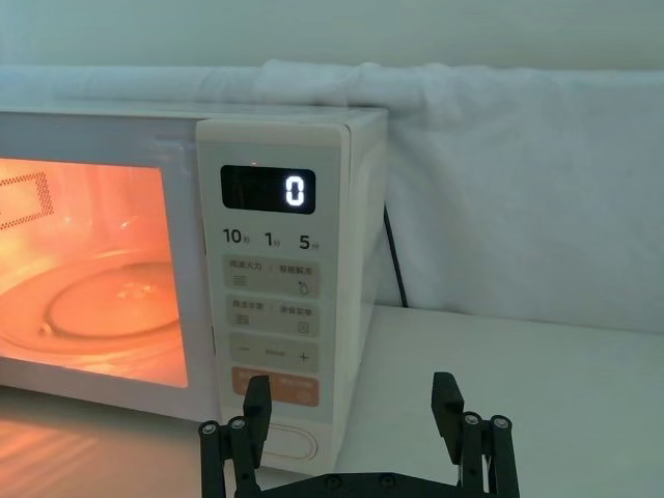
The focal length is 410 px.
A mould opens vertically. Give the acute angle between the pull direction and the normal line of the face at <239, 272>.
89 deg
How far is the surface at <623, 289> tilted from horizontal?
89 deg
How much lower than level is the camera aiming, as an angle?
22 deg
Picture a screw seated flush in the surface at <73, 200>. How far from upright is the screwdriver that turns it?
90 deg
